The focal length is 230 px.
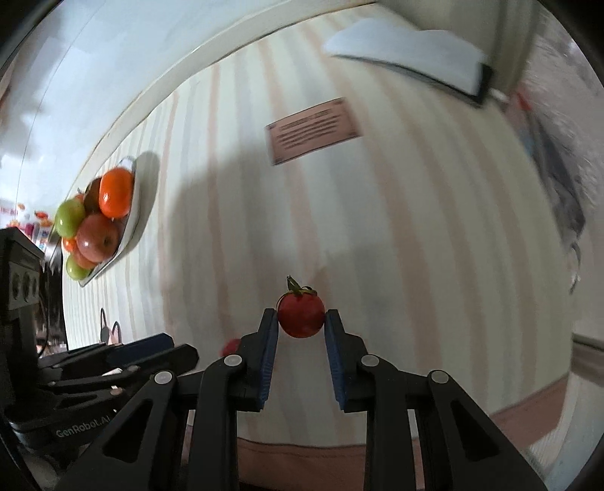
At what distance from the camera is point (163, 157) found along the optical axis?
0.254 m

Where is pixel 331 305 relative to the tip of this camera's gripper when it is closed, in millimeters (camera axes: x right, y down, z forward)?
(20, -3, 27)

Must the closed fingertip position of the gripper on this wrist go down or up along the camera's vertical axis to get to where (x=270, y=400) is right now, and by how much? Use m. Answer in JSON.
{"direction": "down", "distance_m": 0.078}

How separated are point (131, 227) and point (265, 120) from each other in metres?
0.200

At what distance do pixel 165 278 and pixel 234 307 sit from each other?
97 millimetres

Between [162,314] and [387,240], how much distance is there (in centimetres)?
22.9

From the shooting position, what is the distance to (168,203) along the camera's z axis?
0.763ft

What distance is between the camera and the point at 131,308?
0.794ft

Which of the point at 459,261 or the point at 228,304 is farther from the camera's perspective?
the point at 228,304

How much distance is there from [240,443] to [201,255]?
0.187 metres

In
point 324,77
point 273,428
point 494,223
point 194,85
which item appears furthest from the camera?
point 194,85

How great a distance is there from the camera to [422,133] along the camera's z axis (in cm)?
14.6

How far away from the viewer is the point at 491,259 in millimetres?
120

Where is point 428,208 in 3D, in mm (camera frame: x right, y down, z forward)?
(88, -33, 141)

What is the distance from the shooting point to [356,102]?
0.550 ft

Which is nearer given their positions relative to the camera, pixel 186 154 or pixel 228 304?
pixel 228 304

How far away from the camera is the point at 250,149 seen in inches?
7.83

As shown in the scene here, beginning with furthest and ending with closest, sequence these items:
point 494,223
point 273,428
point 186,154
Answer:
point 186,154 > point 273,428 > point 494,223

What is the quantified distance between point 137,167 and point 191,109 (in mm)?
125

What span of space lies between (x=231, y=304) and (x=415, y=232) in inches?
5.91

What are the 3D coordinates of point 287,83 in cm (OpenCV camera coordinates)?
(-1.3, -18.2, 19.7)

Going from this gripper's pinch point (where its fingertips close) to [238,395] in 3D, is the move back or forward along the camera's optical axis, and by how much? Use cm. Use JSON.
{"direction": "back", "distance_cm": 6.6}

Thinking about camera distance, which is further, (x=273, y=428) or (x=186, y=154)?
(x=186, y=154)

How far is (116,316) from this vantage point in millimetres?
258

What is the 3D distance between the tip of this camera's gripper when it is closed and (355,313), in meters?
0.041

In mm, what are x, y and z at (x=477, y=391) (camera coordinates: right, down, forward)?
(126, 96, 109)

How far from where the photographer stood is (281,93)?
19.7 cm
